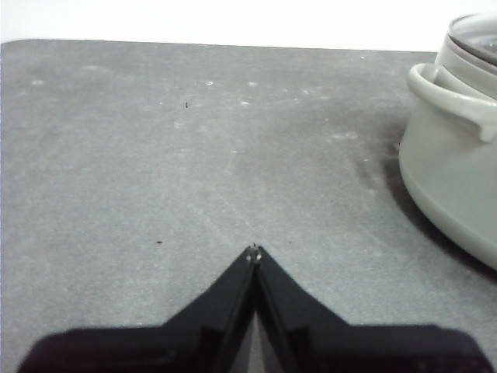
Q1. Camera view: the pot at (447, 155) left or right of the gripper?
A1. right

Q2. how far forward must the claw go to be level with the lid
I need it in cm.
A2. about 21.2 cm

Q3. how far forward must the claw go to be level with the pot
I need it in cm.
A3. about 13.0 cm

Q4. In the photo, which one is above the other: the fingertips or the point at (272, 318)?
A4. the fingertips

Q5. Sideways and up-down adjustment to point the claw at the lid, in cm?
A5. right 18.7 cm and up 8.9 cm

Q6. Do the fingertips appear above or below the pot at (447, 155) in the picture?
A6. below

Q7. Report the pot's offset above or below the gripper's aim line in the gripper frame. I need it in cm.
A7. up 0.4 cm

